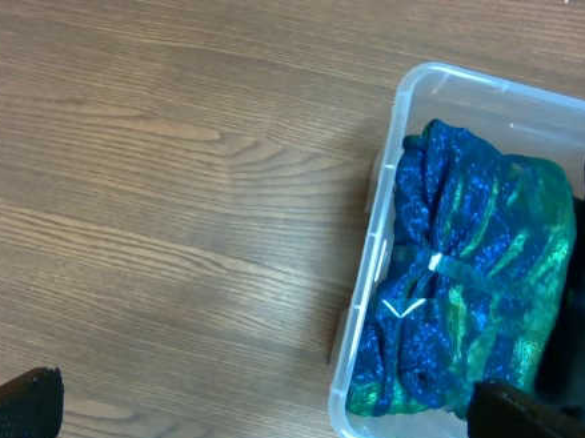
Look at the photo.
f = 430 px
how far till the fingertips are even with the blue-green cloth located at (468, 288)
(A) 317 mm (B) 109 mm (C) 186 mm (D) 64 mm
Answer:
(C) 186 mm
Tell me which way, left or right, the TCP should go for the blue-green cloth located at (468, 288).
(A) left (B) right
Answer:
(B) right
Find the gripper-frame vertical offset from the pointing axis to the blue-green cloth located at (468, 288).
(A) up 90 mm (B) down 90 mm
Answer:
(B) down 90 mm
